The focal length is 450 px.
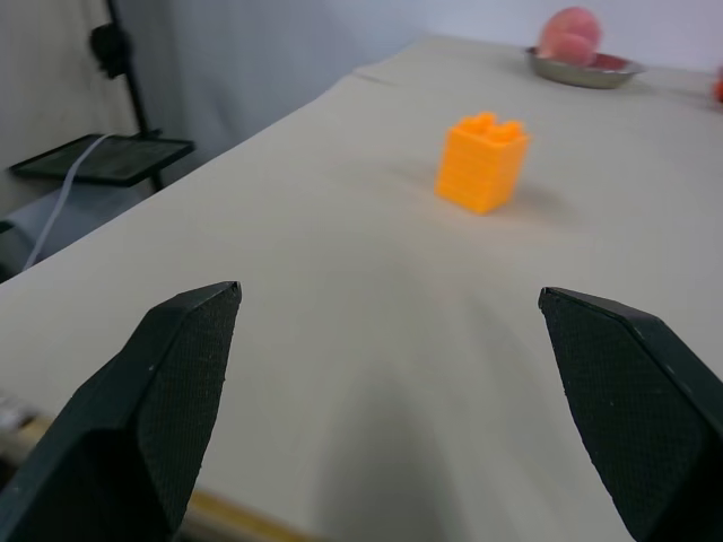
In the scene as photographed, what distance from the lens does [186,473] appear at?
72mm

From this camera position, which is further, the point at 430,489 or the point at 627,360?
the point at 430,489

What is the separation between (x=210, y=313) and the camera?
85 mm

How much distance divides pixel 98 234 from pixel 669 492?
0.800 feet

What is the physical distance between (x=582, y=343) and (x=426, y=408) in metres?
0.072

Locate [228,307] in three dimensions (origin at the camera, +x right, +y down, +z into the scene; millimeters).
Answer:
(-29, 8, 97)

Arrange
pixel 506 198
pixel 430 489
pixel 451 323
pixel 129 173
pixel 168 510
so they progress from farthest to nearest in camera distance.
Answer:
1. pixel 129 173
2. pixel 506 198
3. pixel 451 323
4. pixel 430 489
5. pixel 168 510

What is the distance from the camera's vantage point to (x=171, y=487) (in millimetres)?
66

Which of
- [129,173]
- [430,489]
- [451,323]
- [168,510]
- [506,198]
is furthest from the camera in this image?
[129,173]

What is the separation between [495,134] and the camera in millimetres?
241

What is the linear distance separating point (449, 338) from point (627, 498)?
103 mm

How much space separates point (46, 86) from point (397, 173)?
84.3 centimetres

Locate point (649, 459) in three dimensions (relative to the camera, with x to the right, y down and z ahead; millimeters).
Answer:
(43, 28, 66)

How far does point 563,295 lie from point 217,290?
7.4 centimetres

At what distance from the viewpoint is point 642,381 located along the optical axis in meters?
0.068

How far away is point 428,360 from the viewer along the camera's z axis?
0.534 feet

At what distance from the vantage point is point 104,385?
62mm

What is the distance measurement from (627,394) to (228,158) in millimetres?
291

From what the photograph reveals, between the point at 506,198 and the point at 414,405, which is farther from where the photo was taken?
the point at 506,198

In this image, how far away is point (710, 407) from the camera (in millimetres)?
59

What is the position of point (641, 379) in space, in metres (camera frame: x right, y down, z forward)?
(0.043, 0.017, 0.069)

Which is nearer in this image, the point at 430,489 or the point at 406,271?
the point at 430,489

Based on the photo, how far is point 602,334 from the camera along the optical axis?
0.079 metres
